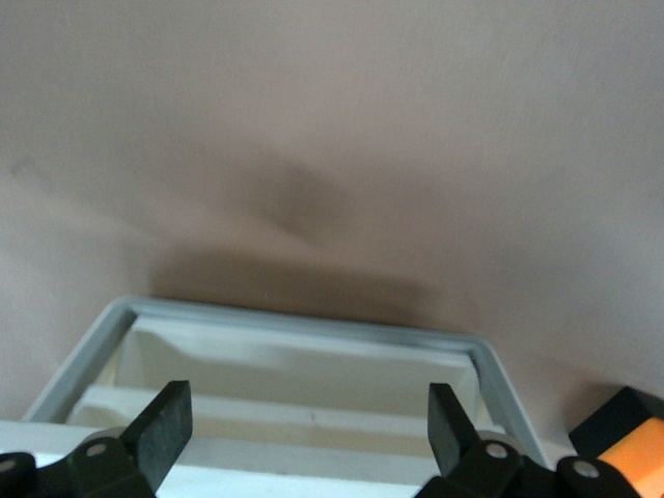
Please estimate the fingertips' distance from the drawer located at (300,337). Use m.
0.125
